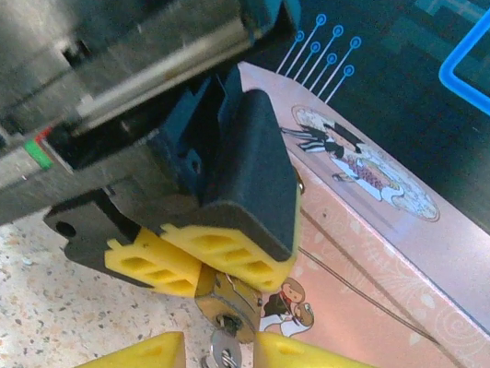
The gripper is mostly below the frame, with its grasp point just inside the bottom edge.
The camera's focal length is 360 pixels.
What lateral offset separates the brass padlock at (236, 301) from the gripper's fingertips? Right: 0.6 centimeters
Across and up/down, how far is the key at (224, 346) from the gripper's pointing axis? Right: 0.2 centimeters / down: 2.4 centimeters
